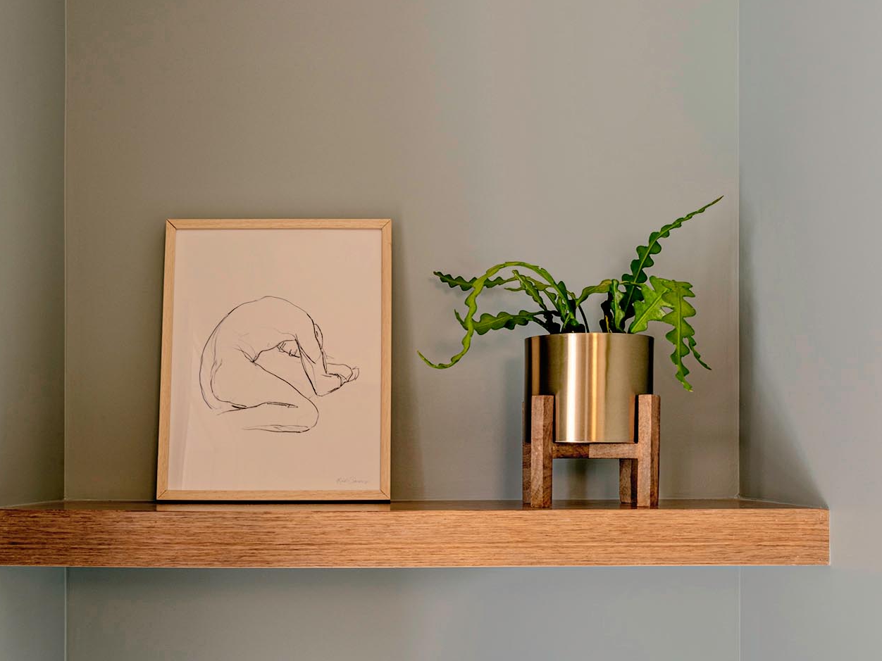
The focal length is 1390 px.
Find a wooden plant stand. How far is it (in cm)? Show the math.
Pixel: (625, 453)
Edges: (521, 457), (658, 453)
Size in pixels = sqrt((658 - 521)^2 + (457 - 453)^2) = 137 px
Physical size ≈ 17.5 cm
Depth = focal length * physical size / size in pixels = 1390 * 17.5 / 137 = 177.6 cm
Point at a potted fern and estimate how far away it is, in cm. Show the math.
Pixel: (579, 345)
Edges: (420, 355), (694, 340)
Size in pixels = sqrt((694 - 420)^2 + (355 - 340)^2) = 274 px
Physical size ≈ 35.6 cm
Depth = focal length * physical size / size in pixels = 1390 * 35.6 / 274 = 180.6 cm
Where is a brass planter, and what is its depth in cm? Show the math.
Pixel: (589, 383)
Edges: (526, 371), (650, 391)
Size in pixels = sqrt((650 - 526)^2 + (391 - 371)^2) = 126 px
Physical size ≈ 16.2 cm
Depth = focal length * physical size / size in pixels = 1390 * 16.2 / 126 = 178.7 cm
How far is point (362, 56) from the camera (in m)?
1.99
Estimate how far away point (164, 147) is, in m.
1.99
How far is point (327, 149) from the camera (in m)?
1.99
